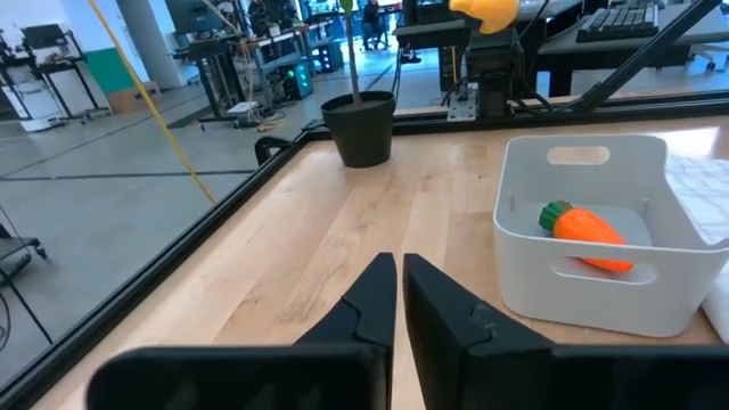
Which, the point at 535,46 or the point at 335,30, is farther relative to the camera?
the point at 335,30

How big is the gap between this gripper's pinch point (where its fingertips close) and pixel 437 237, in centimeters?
29.5

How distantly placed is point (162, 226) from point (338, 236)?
7.581 ft

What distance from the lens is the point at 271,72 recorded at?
14.192 ft

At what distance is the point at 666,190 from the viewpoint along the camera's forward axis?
1.024ft

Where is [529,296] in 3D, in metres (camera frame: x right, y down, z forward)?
(0.120, 0.066, 0.273)

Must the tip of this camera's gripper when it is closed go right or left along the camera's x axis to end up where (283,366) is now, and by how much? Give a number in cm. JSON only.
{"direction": "left", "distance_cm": 1.8}

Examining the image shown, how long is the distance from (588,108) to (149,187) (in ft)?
10.436

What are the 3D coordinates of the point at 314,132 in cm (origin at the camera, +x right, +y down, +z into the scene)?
(-10.5, -15.1, 73.9)

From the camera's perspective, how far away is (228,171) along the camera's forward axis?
9.713ft

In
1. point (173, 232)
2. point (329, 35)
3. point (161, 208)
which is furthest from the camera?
point (329, 35)

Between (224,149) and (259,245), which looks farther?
(224,149)

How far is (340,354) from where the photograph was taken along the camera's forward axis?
0.115 feet

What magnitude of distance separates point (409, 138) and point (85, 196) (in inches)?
133.06

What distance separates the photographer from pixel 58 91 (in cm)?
521.3

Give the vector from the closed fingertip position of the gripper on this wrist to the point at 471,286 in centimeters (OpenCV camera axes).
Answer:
(8.1, 5.0, 21.4)

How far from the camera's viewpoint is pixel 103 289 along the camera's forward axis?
183.7cm

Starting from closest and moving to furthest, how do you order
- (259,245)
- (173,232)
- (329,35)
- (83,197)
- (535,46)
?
(259,245)
(535,46)
(173,232)
(83,197)
(329,35)

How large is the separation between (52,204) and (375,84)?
3198 millimetres

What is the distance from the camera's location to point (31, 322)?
1693 millimetres

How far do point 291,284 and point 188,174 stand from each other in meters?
3.095

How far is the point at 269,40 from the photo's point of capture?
3896mm

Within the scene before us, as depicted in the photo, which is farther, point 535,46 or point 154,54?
point 154,54

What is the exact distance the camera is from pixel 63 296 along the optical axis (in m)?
1.844

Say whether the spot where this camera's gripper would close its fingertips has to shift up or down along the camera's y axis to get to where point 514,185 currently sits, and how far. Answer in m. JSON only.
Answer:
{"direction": "up", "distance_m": 0.045}

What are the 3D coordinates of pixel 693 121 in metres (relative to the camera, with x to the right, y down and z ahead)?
(0.491, -0.131, 0.550)

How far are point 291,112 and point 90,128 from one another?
3274 mm
